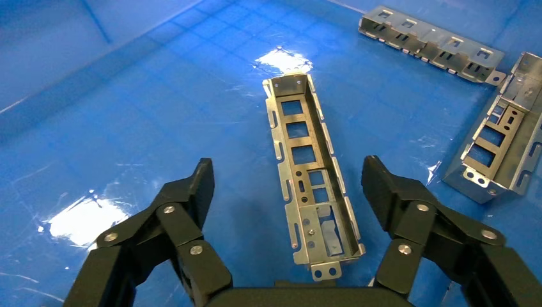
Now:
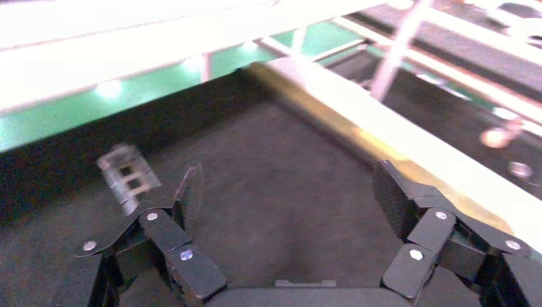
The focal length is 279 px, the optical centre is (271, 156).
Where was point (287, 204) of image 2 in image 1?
out of view
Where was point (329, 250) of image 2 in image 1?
out of view
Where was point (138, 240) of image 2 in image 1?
on the gripper
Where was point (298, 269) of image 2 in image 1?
out of view
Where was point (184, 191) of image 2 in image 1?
on the gripper
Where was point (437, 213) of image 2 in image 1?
on the gripper
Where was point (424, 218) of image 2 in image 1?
on the gripper
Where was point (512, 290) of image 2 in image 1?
on the gripper
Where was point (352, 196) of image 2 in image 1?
out of view
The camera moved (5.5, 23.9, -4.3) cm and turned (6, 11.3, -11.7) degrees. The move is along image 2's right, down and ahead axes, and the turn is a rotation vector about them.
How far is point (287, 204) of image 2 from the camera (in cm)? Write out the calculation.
Same point in image 1: out of view, so can't triangulate
Depth by eye ~ 28.1 cm
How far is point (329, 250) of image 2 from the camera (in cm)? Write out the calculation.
Same point in image 1: out of view, so can't triangulate
Depth by eye ~ 25.9 cm
